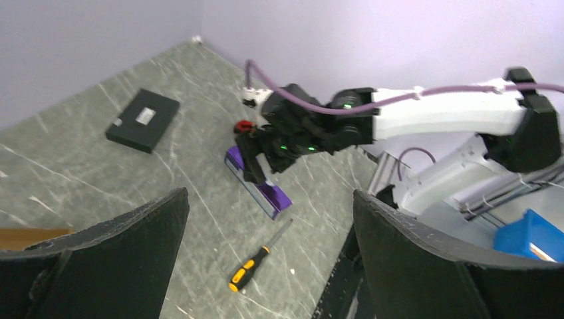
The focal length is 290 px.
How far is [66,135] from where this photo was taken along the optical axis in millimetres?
593

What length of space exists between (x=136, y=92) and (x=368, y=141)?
0.59 meters

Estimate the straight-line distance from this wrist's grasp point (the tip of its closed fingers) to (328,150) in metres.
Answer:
0.31

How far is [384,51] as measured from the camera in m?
0.70

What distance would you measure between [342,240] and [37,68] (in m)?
0.72

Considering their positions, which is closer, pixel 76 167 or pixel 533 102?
pixel 533 102

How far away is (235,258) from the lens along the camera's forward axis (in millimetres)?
559

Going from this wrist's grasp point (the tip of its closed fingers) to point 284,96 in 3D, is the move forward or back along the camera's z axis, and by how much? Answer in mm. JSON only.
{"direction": "forward", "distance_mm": 255}

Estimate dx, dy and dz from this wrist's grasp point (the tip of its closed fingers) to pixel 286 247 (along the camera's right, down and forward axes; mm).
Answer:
(18, 165, 457)

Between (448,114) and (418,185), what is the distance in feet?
0.63

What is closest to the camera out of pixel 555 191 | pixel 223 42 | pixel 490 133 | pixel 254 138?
pixel 490 133

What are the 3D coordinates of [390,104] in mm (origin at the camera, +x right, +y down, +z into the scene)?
(150, -79, 394)

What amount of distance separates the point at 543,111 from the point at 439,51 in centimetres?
35.9

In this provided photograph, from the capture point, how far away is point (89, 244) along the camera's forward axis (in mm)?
76

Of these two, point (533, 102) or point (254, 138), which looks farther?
point (254, 138)

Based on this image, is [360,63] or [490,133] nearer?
[490,133]

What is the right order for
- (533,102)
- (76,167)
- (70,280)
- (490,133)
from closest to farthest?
(70,280) → (533,102) → (490,133) → (76,167)

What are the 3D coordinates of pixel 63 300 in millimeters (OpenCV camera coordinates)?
(-50, 32, 65)

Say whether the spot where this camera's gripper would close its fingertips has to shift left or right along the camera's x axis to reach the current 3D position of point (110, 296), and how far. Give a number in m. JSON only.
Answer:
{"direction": "left", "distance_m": 0.043}

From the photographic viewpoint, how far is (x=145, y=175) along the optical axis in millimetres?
598

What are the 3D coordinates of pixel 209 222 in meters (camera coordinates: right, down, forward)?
(-0.145, 0.125, 0.584)

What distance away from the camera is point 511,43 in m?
0.58

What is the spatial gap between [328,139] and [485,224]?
710mm

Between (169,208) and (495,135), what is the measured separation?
46.3cm

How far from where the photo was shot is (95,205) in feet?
1.75

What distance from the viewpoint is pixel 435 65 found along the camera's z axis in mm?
671

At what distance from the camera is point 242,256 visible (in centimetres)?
56.5
